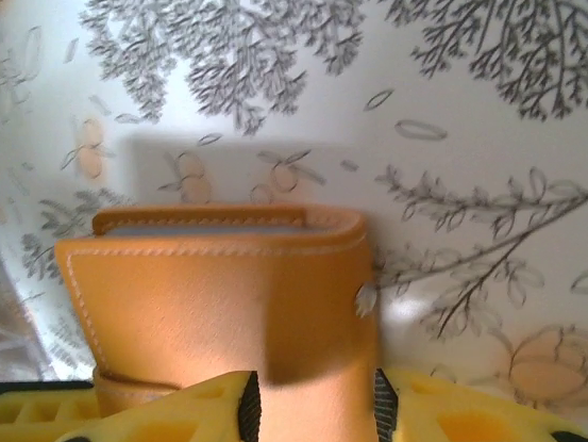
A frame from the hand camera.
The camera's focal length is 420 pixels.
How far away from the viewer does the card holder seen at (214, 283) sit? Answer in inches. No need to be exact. 4 inches
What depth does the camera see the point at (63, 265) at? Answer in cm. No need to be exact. 11 centimeters
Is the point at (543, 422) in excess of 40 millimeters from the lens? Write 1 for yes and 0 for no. 1
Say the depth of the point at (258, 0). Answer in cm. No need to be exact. 8 centimeters
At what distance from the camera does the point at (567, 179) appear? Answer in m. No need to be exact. 0.06 meters
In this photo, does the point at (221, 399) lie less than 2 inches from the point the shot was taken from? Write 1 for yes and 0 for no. 0
